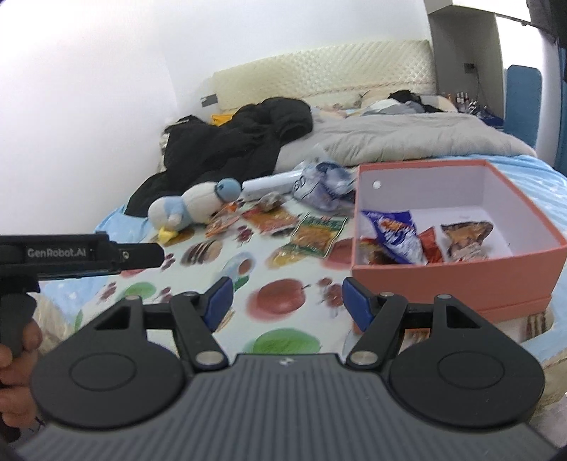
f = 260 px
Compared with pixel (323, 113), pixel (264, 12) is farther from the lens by 1.3 ft.
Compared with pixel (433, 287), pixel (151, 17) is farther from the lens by 4.6 ft.
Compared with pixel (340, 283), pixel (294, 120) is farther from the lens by 1.5 ft.
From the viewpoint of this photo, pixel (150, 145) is 6.0 ft away.
